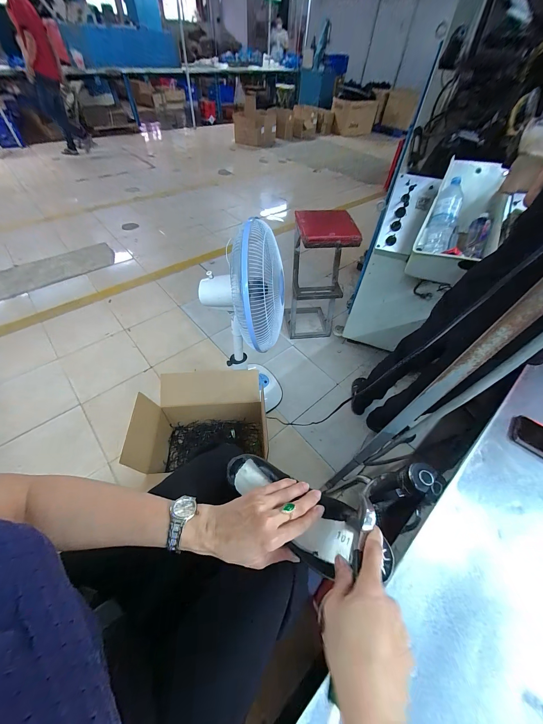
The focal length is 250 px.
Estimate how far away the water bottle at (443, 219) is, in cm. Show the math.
Edge pixels: (460, 177), (428, 253)
Physical span: about 31.6 cm
Span in pixels = sqrt((460 - 428)^2 + (253 - 177)^2) = 82 px
Depth = focal length * physical span / span in pixels = 250 * 31.6 / 82 = 96.3 cm
